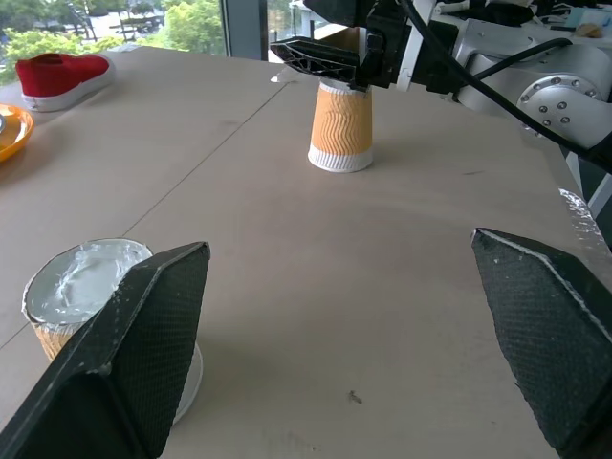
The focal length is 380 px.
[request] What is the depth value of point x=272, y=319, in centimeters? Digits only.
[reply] 25.5
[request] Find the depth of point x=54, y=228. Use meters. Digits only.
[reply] 0.324
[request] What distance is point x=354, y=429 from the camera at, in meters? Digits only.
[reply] 0.201
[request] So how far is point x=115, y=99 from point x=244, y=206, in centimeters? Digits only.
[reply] 33.7
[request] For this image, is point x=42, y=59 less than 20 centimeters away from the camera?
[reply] No.
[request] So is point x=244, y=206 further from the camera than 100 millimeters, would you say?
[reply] Yes.
